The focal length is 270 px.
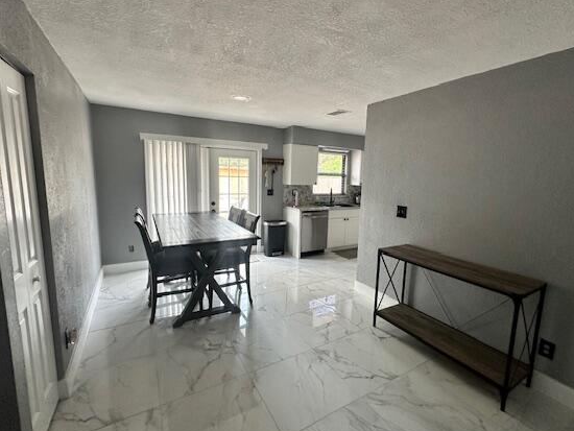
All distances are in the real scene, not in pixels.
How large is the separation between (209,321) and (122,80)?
2372 mm

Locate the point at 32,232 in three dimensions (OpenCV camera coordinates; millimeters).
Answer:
(-1334, 87, 1508)

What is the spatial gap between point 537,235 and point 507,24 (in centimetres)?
130

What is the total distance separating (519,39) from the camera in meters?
1.47

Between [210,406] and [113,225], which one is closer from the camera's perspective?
[210,406]

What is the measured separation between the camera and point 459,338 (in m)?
2.07

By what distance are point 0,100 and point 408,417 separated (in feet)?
8.56

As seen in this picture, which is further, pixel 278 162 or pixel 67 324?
pixel 278 162

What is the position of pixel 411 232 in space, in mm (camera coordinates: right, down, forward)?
(1228, 163, 2611)

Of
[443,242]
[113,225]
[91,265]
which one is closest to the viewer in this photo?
[443,242]

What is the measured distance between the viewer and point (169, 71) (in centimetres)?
225

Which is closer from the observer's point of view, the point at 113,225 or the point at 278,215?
the point at 113,225

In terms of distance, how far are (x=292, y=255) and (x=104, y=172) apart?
3022 mm

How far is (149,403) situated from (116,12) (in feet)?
7.27

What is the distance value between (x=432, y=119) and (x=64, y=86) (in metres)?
3.00

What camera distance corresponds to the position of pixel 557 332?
5.49ft

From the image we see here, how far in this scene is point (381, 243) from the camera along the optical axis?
9.67 ft

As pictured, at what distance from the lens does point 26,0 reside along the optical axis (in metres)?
1.36

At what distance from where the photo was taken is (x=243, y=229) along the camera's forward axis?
10.1ft

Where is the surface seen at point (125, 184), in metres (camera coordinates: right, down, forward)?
(-2.17, -0.43, 3.81)

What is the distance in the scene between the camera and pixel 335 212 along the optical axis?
4895 millimetres

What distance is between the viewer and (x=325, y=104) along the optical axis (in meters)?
3.11

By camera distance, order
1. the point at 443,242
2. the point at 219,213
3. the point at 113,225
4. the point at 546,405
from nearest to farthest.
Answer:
the point at 546,405 → the point at 443,242 → the point at 113,225 → the point at 219,213
